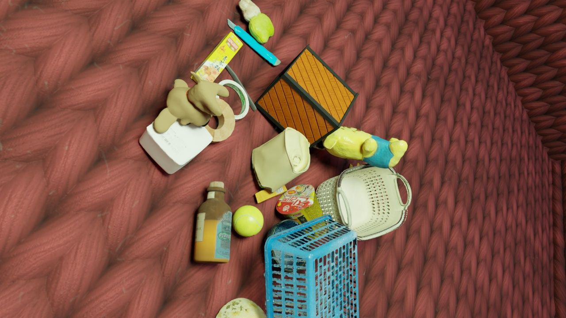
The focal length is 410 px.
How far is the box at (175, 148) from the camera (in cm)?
78.1
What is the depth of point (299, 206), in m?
0.914
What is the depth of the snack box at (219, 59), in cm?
89.8
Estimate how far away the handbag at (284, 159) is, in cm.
91.1
